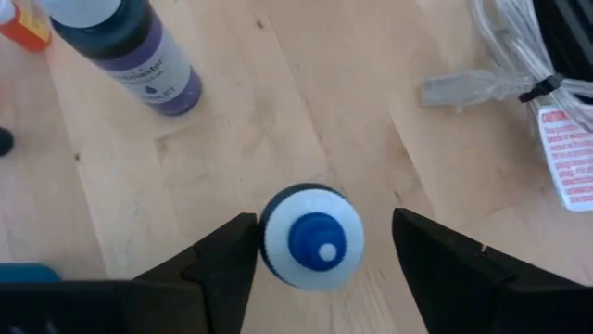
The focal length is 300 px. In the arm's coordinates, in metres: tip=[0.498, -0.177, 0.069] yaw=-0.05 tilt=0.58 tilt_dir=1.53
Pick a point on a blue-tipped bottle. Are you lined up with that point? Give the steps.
Blue-tipped bottle: pixel (312, 237)
Where the gripper would land: (325, 219)
Gap right in the image ≈ -0.006 m
Gap up in the image ≈ -0.006 m
Image right, in the arm's axes = (cos(yaw), sin(yaw)) = (cos(-0.05), sin(-0.05)) = (0.999, -0.050)
Image up, in the arm's axes = (-sin(yaw), cos(yaw)) = (0.050, 0.999)
Move = gap right * image right + gap up * image up = -0.006 * (0.999, -0.050) + (-0.006) * (0.050, 0.999) = (-0.006, -0.006) m
New position = tip + move = (0.498, -0.177) + (-0.006, -0.006) = (0.492, -0.183) m
Length of the move = sqrt((-0.006)^2 + (-0.006)^2) = 0.008 m
Lined up (within 0.02 m)? 0.008 < 0.02, so yes
